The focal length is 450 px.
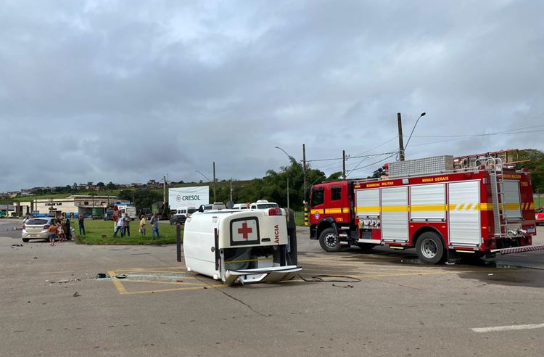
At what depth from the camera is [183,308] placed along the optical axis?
7957 millimetres

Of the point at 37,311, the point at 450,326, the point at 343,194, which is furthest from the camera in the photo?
the point at 343,194

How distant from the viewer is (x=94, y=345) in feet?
18.8

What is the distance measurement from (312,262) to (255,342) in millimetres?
9448

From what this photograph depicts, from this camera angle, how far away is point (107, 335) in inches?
244

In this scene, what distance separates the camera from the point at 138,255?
18281 millimetres

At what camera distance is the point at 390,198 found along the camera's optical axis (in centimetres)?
1547

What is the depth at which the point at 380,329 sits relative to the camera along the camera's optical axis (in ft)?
20.8

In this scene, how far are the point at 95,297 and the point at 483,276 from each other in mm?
9292

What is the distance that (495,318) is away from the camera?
6.99 m

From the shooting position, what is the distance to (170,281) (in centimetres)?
1098

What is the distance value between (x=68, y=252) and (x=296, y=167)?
202ft

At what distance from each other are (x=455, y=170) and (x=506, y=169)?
56.9 inches

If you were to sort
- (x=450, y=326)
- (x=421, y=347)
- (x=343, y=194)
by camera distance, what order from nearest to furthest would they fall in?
(x=421, y=347) → (x=450, y=326) → (x=343, y=194)

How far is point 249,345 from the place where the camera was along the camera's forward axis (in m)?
5.67

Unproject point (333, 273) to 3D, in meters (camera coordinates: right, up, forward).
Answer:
(1.65, -2.56, 12.12)

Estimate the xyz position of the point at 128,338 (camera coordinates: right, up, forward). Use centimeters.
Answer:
(-192, -214, 604)

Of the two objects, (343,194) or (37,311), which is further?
(343,194)

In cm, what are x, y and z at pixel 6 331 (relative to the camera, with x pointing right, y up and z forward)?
(-384, -221, 653)

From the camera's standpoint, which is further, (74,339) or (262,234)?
(262,234)

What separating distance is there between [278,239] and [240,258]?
1.05 meters

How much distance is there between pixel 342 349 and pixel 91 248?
62.4 ft
